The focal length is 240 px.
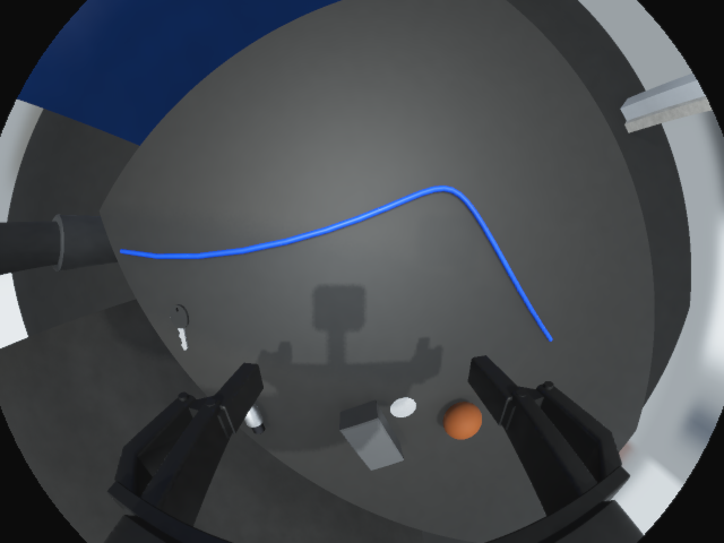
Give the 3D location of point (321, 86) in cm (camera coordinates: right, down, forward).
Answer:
(-3.6, -16.5, 16.8)

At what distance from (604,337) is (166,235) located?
569mm

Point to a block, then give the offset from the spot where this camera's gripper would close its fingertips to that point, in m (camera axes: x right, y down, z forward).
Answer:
(370, 436), offset (0.006, 0.093, 0.069)

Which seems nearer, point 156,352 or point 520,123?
point 520,123

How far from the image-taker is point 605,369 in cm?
22.8

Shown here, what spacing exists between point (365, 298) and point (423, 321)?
5.4cm

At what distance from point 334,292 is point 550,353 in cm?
25.8

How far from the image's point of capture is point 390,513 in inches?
9.32

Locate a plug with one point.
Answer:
(255, 420)

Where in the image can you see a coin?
(403,406)

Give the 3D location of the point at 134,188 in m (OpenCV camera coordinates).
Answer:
(-0.249, -0.091, 0.167)

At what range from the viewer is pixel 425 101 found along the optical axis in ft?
0.569

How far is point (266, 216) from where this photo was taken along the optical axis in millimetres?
180

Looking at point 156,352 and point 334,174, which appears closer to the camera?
point 334,174

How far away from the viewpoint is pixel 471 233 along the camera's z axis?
190 mm

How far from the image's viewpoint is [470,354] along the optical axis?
20.4 centimetres

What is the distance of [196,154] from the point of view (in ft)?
0.554

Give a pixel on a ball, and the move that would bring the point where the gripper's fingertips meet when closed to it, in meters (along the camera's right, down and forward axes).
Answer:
[462,420], offset (0.090, 0.084, 0.069)

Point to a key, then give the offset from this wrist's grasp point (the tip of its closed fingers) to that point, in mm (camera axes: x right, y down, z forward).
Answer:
[180, 321], offset (-178, -3, 76)

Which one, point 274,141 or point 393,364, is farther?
point 393,364

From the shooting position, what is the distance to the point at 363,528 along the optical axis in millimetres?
463

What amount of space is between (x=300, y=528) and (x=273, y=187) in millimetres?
739
